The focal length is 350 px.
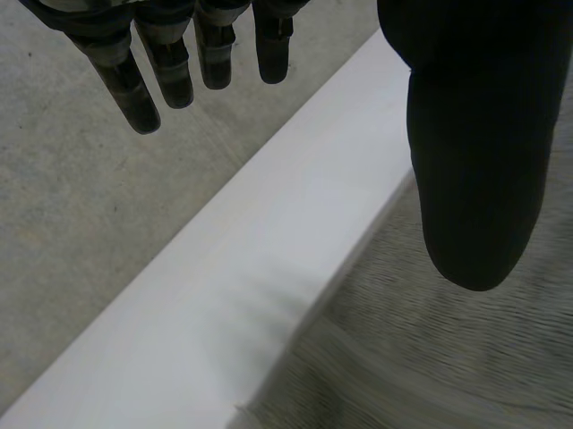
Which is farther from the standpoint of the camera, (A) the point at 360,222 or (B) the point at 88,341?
(B) the point at 88,341

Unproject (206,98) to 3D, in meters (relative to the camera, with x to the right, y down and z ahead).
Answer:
(-0.140, -0.205, 0.604)

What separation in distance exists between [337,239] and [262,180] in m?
0.232

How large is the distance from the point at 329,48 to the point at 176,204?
46.0 centimetres

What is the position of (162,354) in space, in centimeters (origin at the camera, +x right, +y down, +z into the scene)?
(-14.2, 15.6, 39.6)

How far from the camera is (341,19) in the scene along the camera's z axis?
0.753 meters

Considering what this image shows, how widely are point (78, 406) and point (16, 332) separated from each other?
0.549 ft

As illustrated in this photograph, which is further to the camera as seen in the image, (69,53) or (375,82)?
(375,82)

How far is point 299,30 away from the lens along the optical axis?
27.33 inches

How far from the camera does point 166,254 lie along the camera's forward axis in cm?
57.2

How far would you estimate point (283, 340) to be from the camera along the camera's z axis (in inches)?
12.64

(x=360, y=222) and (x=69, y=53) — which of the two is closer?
(x=360, y=222)

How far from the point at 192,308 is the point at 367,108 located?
39.2 cm

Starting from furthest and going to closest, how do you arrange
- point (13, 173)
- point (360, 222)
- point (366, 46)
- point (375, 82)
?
point (366, 46), point (375, 82), point (13, 173), point (360, 222)

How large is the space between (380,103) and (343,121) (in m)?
0.063

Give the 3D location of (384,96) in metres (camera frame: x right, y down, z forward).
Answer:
(0.153, -0.191, 0.551)

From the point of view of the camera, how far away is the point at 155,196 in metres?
0.576

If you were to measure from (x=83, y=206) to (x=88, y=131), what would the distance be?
0.110 metres

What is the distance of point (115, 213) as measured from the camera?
0.544 m

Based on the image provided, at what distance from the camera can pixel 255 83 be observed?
0.655 meters

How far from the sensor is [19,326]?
1.608 feet

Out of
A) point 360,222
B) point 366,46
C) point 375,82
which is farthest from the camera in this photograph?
point 366,46

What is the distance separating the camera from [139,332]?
17.88 inches
